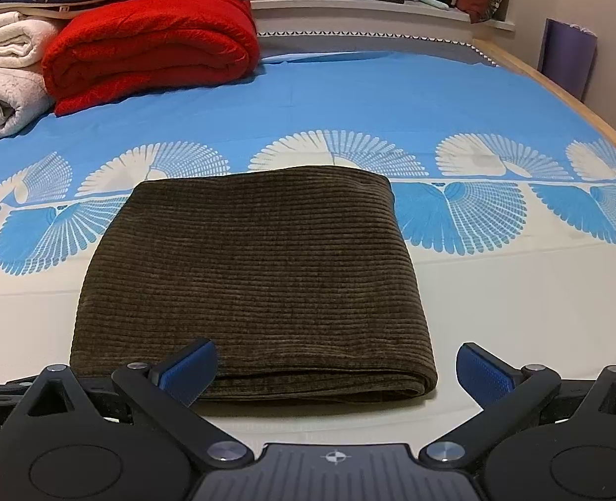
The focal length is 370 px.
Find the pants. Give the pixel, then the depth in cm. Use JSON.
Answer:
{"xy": [256, 281], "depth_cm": 33.8}

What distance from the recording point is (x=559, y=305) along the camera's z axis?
14.32 inches

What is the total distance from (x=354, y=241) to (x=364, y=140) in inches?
12.49

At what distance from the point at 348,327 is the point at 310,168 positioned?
0.20 meters

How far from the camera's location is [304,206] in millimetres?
394

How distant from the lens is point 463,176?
54.7cm

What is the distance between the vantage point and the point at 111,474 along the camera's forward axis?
47 mm

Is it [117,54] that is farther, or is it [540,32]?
[540,32]

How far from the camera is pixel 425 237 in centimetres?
44.6

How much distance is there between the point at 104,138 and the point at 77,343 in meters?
0.55

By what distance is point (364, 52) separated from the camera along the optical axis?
39.15 inches

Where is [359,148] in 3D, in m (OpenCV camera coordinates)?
(0.084, -0.171, 0.604)

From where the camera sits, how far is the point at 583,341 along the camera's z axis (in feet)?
1.07

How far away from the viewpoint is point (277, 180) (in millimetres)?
412

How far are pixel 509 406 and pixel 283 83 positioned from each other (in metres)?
0.89

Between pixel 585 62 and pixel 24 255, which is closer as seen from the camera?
pixel 24 255

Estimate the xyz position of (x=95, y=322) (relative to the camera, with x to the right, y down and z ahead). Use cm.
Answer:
(-19.3, 6.3, 29.1)

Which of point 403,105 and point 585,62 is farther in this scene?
point 585,62
